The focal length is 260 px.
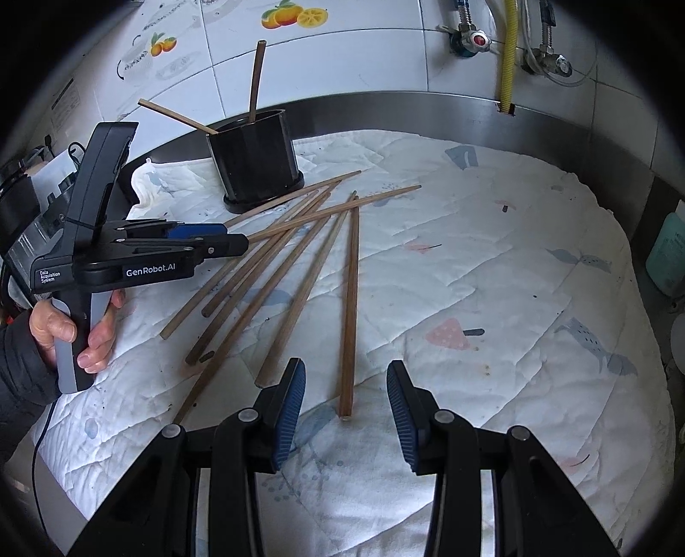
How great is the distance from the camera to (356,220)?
0.821ft

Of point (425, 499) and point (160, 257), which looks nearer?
point (425, 499)

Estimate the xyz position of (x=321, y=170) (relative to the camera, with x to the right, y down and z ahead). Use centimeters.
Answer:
(-3.3, -18.3, 35.3)

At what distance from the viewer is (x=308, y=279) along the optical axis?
199 mm

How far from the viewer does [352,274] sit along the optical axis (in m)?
0.20

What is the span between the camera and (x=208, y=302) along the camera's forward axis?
0.661ft

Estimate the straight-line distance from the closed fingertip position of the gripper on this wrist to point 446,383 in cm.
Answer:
5.7

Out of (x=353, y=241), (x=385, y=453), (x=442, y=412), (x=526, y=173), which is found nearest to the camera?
(x=442, y=412)

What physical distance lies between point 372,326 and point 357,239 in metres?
0.09

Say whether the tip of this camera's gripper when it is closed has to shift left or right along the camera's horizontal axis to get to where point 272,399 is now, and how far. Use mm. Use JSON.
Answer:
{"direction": "left", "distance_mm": 27}

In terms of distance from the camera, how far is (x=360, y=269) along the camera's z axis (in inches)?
8.09

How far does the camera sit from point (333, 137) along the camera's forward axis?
1.112ft

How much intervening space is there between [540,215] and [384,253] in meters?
0.20

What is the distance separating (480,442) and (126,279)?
0.19m

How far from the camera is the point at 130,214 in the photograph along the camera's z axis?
0.39m

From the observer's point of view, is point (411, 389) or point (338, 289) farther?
point (338, 289)

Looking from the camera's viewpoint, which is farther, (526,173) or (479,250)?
(526,173)

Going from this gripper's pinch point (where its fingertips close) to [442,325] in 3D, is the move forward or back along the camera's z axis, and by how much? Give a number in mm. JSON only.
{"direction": "forward", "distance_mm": 31}

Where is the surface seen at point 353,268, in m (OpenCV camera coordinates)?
(0.007, -0.021, 0.202)

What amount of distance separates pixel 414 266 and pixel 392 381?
117 mm

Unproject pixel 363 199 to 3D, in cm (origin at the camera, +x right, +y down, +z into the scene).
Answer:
(2.2, -10.7, 27.7)

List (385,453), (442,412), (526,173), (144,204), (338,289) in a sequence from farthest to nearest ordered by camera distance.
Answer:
1. (144,204)
2. (526,173)
3. (338,289)
4. (385,453)
5. (442,412)

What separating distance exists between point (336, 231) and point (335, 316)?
0.324 feet

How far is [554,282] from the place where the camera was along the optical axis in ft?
0.55

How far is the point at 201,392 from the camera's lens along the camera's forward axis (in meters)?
0.15

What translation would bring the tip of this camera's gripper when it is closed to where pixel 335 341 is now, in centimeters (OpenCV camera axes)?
(-0.6, -0.8, 3.4)

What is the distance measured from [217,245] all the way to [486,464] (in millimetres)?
211
